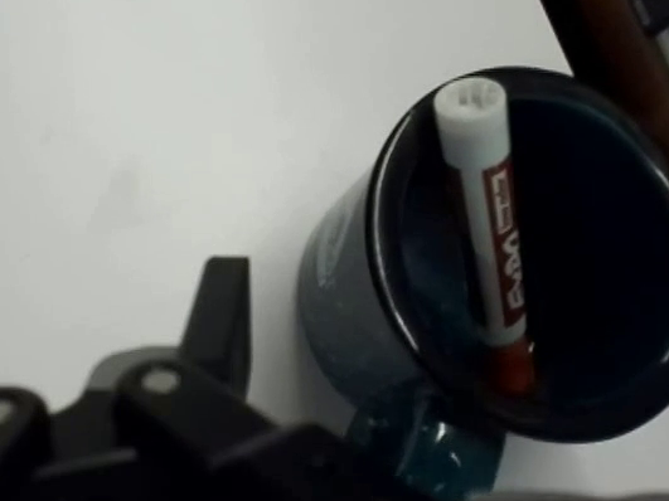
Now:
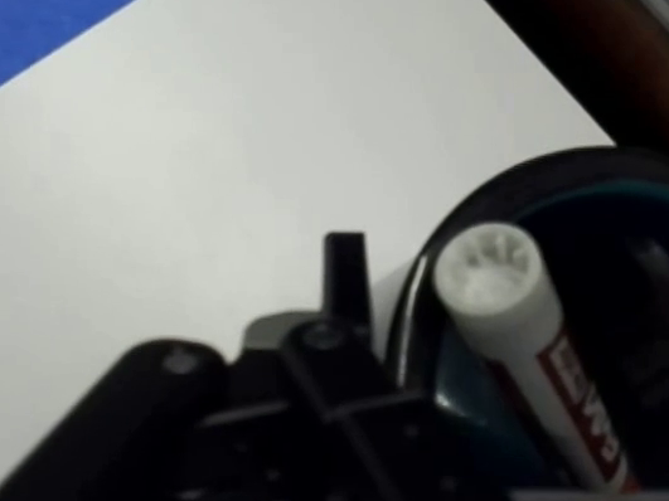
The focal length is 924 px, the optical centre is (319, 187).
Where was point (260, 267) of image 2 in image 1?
[314, 129]
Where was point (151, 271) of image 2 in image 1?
[238, 101]
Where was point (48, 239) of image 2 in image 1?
[176, 52]
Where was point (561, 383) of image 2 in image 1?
[493, 207]
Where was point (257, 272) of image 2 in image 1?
[311, 132]
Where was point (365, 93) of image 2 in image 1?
[434, 44]
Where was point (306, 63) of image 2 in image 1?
[398, 8]
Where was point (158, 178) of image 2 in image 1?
[265, 42]
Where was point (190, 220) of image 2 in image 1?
[277, 79]
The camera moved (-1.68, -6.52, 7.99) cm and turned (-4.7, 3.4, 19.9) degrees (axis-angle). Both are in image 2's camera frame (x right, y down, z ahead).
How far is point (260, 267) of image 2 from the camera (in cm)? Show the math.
In image 1: (314, 129)
Lens distortion: small
With the camera's turn undone = (314, 129) rotated by (4.7, -3.4, -19.9) degrees = (227, 68)
Disparity in y = 68 - 267 = -199 px
Pixels from centre = 68 - 187 = -119 px
Depth = (focal length * move down - pixels from centre * move ahead) / disparity = (924 * (-6.52) - (-119) * 7.99) / (-199) = (-6024.48 - (-950.81)) / (-199) = -5073.67 / (-199) = 25.5 cm
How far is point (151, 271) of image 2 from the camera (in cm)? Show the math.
In image 1: (238, 101)
Lens distortion: small
With the camera's turn undone = (238, 101) rotated by (4.7, -3.4, -19.9) degrees = (144, 67)
Disparity in y = 67 - 271 = -204 px
Pixels from centre = 67 - 187 = -120 px
Depth = (focal length * move down - pixels from centre * move ahead) / disparity = (924 * (-6.52) - (-120) * 7.99) / (-204) = (-6024.48 - (-958.8)) / (-204) = -5065.68 / (-204) = 24.8 cm
